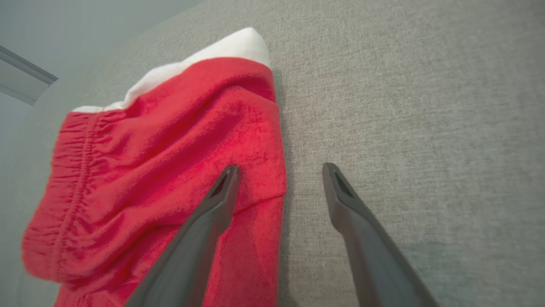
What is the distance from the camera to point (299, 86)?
0.13m

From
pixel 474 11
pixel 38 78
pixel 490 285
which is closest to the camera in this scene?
pixel 490 285

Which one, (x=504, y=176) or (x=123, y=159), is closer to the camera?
(x=504, y=176)

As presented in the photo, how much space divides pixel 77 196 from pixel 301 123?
14.3 cm

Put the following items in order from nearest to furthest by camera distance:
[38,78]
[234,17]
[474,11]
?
[474,11], [234,17], [38,78]

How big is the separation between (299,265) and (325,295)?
1.6 cm

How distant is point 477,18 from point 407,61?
1.84 inches

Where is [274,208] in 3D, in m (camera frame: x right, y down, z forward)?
(0.002, 0.027, 0.103)

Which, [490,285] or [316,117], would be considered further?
[316,117]

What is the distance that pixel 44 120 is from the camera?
306 mm

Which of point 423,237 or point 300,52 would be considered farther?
point 300,52

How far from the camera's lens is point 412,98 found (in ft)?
0.35

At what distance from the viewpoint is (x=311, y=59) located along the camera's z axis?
0.456ft

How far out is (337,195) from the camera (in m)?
0.08

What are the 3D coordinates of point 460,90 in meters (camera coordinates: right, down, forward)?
(0.092, -0.031, 0.099)

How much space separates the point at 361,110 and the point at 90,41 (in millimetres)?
842

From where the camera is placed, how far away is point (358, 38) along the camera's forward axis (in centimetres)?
13.2

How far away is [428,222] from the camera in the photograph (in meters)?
0.09

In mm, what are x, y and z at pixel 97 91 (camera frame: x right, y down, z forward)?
(-220, -79, 257)

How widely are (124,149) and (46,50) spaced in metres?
0.87

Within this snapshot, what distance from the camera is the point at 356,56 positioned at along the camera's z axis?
12.7cm

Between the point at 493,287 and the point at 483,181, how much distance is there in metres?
0.04

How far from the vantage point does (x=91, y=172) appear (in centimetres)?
12.8
